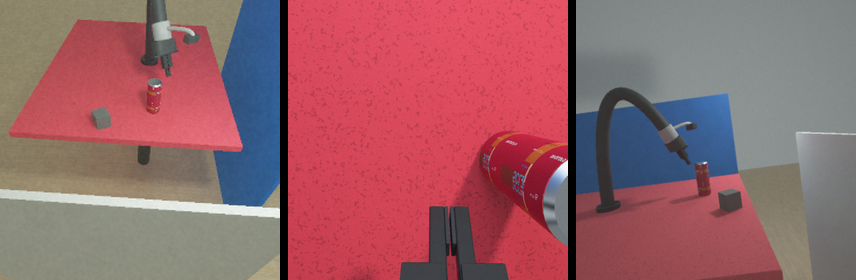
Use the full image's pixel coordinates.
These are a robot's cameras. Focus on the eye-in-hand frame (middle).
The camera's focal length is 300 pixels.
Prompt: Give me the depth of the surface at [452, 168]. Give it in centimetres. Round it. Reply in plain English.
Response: The surface at [452, 168] lies at roughly 28 centimetres from the camera.

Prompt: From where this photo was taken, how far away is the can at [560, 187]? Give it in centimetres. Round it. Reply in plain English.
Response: In camera coordinates, the can at [560, 187] has a depth of 15 centimetres.

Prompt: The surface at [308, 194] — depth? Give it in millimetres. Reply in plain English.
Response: Measured from the camera, the surface at [308, 194] is 270 millimetres away.

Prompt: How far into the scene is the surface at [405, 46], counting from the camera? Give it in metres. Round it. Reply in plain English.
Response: Looking through the camera, the surface at [405, 46] is about 0.26 metres away.

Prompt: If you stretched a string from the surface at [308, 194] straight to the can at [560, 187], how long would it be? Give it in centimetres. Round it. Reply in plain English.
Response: distance from the surface at [308, 194] to the can at [560, 187] is roughly 21 centimetres

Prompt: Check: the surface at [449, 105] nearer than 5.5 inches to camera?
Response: no

